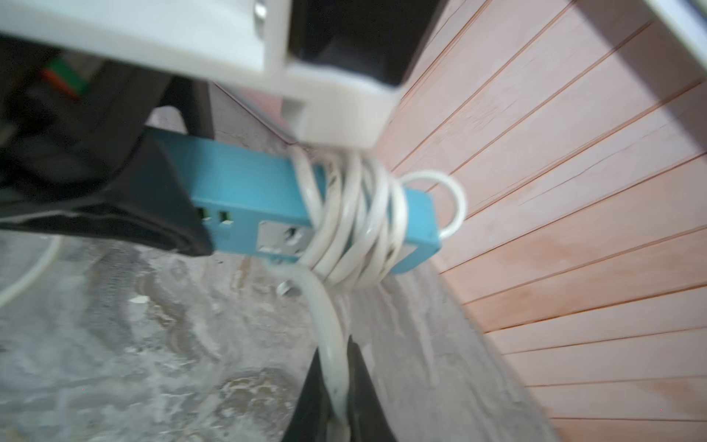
Does the power strip located at column 245, row 192 fall at a range of less than 0.18 m from the camera? -> yes
i need the depth for point column 408, row 407
Round it. -> roughly 0.30 m
Need to know if point column 478, row 409 is further from the camera than point column 625, row 148. -> yes
From this vantage point, how far off is point column 534, row 409? Round it. -> roughly 0.42 m
